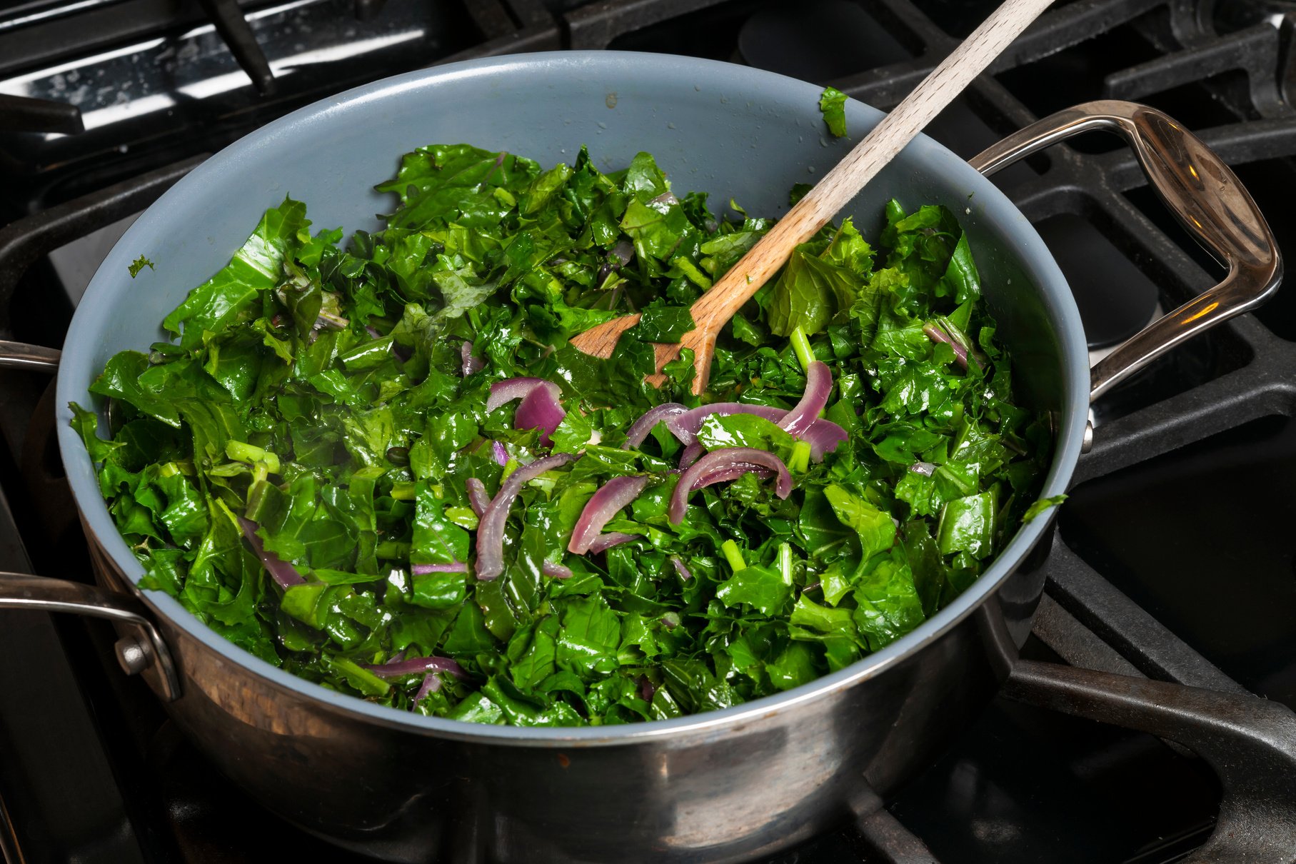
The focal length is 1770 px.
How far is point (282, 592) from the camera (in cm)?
46.1
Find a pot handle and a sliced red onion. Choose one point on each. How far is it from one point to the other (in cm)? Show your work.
Pot handle: pixel (1189, 203), depth ~ 48.1 cm
Sliced red onion: pixel (812, 434), depth ~ 49.8 cm
Gap across the image ~ 11.8 cm
Depth gap = 49.8 - 48.1 = 1.7 cm
Straight-line distance = sqrt(gap across the image**2 + depth gap**2) = sqrt(11.8**2 + 1.7**2) = 11.9 cm
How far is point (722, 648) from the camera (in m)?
0.455
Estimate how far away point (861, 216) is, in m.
0.545
